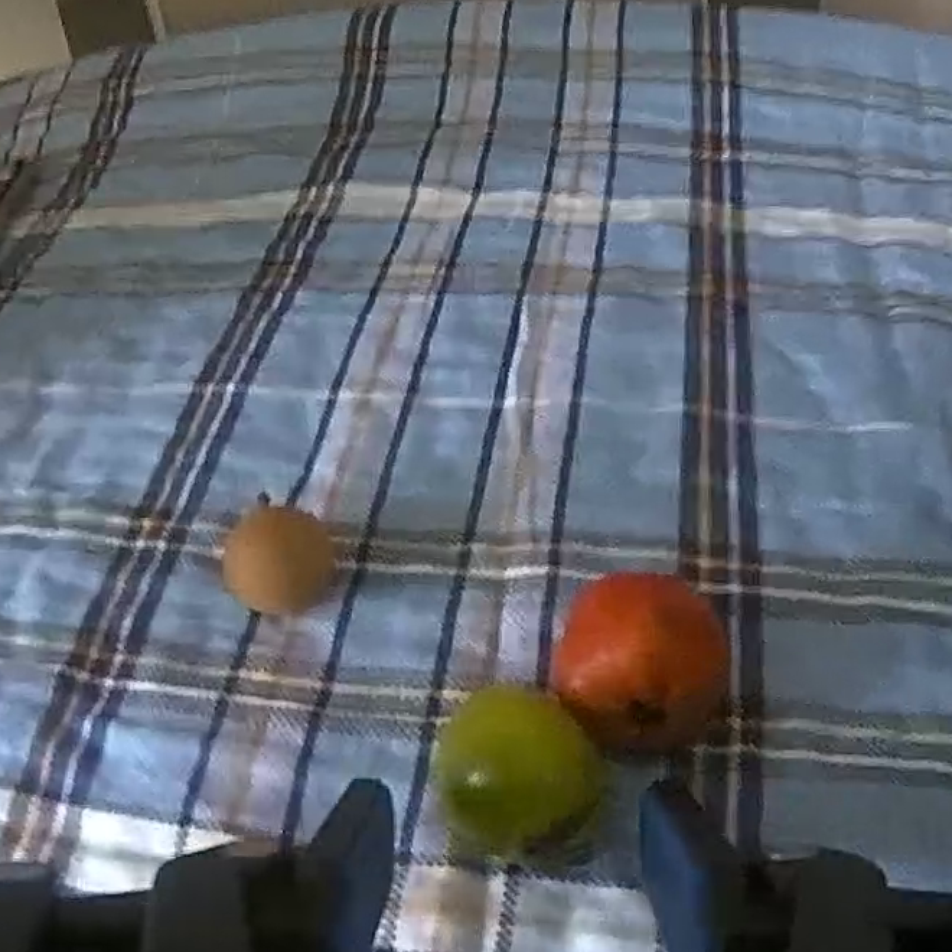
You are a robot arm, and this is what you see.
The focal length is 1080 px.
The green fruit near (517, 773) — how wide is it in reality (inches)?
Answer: 1.0
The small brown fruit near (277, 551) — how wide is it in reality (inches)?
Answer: 0.9
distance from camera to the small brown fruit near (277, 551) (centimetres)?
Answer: 21.3
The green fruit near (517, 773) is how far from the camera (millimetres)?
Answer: 171
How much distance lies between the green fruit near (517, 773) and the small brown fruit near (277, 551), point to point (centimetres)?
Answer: 7.3
